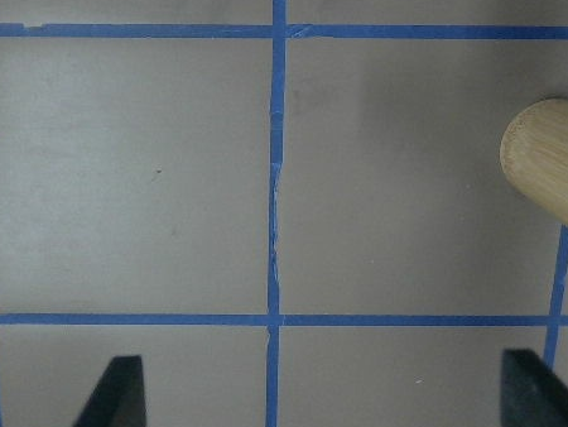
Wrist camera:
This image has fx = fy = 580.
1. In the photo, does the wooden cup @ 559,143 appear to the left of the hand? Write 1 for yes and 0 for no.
0
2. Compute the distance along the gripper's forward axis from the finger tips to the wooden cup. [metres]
0.221m
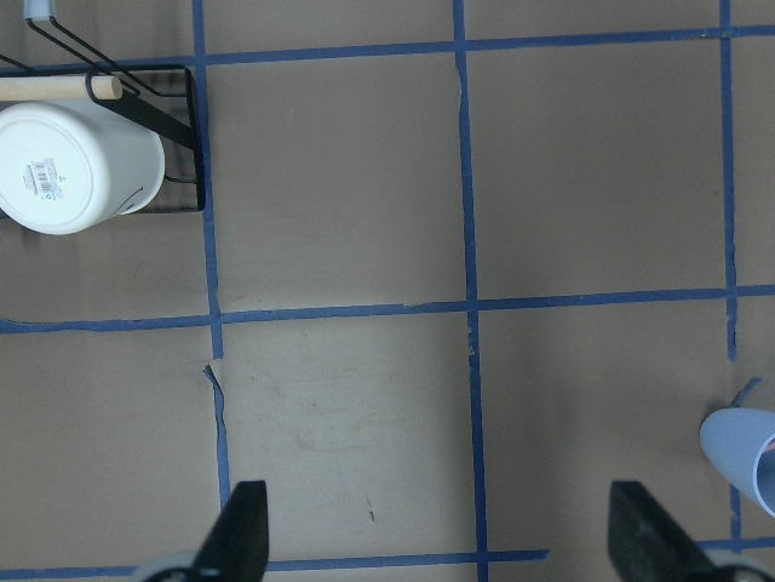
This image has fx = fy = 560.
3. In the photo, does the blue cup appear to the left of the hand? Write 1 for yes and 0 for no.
0
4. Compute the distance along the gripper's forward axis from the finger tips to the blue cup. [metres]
0.292m
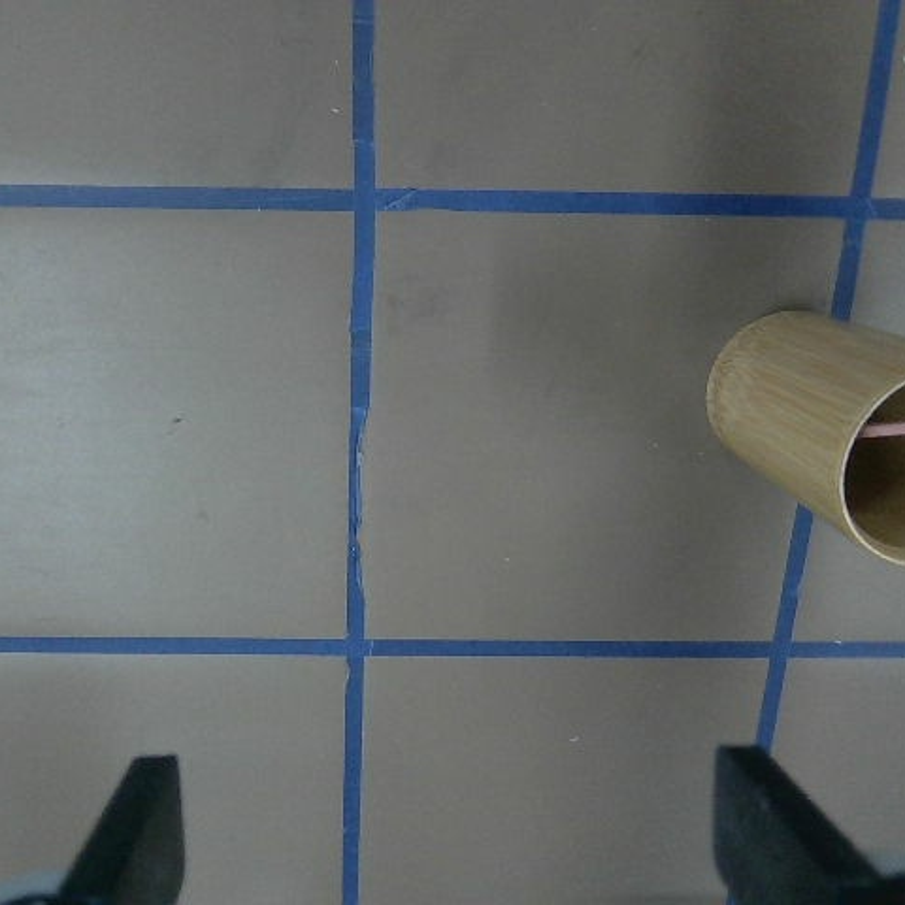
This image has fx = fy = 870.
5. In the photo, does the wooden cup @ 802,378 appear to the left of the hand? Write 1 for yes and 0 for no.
0
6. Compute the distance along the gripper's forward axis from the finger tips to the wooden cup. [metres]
0.207m
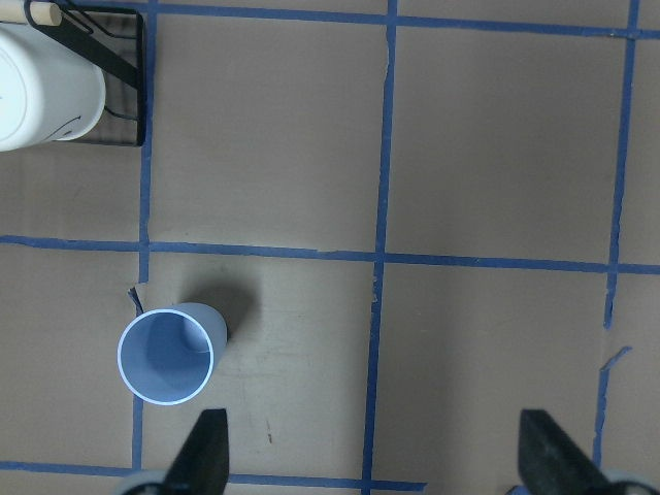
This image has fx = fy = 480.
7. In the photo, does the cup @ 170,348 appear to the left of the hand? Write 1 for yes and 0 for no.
1
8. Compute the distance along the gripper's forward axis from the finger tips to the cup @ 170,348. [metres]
0.303m
